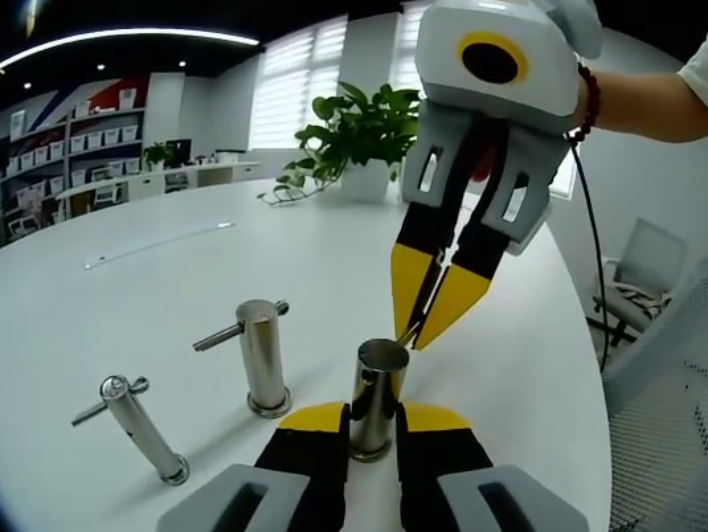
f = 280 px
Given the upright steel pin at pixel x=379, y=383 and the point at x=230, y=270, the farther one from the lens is the point at x=230, y=270.
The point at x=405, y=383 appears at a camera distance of 16.9 centimetres.
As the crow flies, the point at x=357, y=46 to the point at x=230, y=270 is 311.8 centimetres.
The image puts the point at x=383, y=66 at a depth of 224.7 centimetres.
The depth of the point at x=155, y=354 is 16.1 centimetres.
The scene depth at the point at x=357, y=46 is 232.8 centimetres.
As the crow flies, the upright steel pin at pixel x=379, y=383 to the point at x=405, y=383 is 8.6 centimetres.
